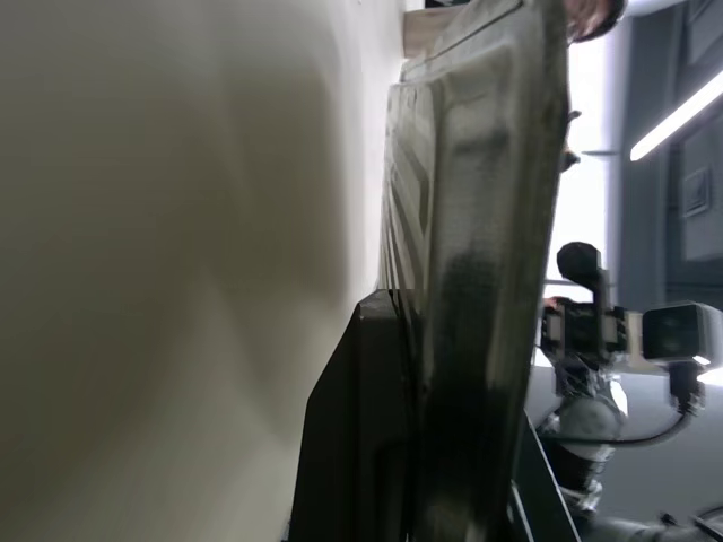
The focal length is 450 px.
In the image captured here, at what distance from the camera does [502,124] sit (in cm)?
5.0

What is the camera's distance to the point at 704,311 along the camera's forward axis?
12.22 inches

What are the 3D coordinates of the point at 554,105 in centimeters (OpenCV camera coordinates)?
(2.0, -1.7, 4.5)

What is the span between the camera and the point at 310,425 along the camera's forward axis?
0.063m

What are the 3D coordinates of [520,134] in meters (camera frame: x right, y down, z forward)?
(0.017, -0.015, 0.048)

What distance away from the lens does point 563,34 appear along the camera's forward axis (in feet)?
0.144

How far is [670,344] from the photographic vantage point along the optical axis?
0.321 meters

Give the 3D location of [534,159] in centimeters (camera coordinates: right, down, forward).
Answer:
(1.9, -1.2, 4.7)

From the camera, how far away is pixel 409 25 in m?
0.389

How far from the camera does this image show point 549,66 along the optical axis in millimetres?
44

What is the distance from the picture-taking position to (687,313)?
315 millimetres

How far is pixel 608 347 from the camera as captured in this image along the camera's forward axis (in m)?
0.353
